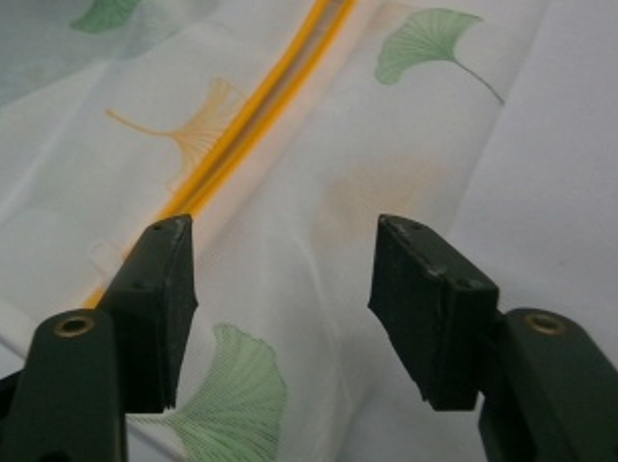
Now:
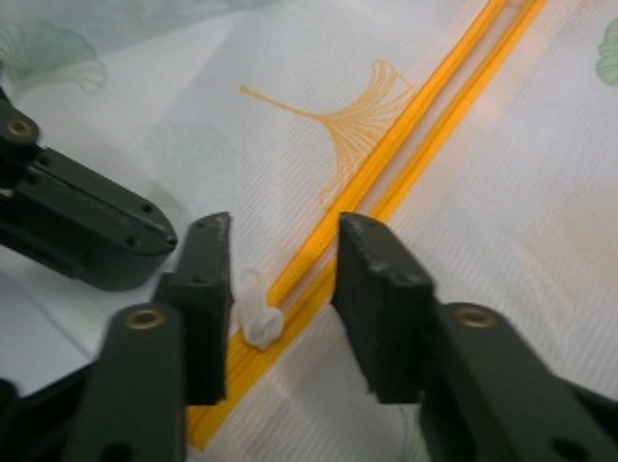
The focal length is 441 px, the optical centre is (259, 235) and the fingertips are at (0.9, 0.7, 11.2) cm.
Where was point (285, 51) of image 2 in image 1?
[143, 80]
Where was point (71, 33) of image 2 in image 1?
out of view
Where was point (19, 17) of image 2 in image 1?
out of view
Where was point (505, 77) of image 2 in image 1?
[311, 86]
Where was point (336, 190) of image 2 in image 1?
[182, 179]
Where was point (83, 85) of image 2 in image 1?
out of view
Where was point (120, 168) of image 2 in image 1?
[11, 184]
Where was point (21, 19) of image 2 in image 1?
out of view
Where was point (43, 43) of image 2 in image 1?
out of view
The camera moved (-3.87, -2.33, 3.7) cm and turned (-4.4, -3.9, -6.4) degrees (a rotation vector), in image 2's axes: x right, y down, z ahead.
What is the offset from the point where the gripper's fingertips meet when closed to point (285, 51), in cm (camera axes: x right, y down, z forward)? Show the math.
Match in image 1: (143, 80)
Lens distortion: small
With the camera's turn undone = (143, 80) rotated by (4.4, 3.9, 6.4) degrees = (191, 33)
Parallax in x = 191 - 285 = -94 px
Pixels from centre = 191 - 259 = -68 px
Depth = (focal length * move right - pixels from centre * move ahead) / parallax = (441 * (-3.87) - (-68) * 3.7) / (-94) = (-1706.67 - (-251.6)) / (-94) = -1455.07 / (-94) = 15.5 cm
Right of the camera = (x - centre x) * depth / focal length = (285 - 259) * 15.5 / 441 = 0.9 cm
Down from the camera = (y - centre y) * depth / focal length = (51 - 235) * 15.5 / 441 = -6.5 cm
Offset = (right, down, depth) - fingertips = (0.9, -6.5, 15.5) - (0.9, 0.7, 11.2) = (0.0, -7.2, 4.3) cm
Would the fingertips close on that exact spot? no
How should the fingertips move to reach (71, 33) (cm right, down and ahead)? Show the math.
Match in image 1: out of view, so can't triangulate
Estimated depth: about 16.5 cm
Right of the camera: about -7.1 cm
Down from the camera: about -7.7 cm
Offset = (right, down, depth) - fingertips = (-7.1, -7.7, 16.5) - (0.9, 0.7, 11.2) = (-8.0, -8.4, 5.3) cm
Would the fingertips close on that exact spot? no
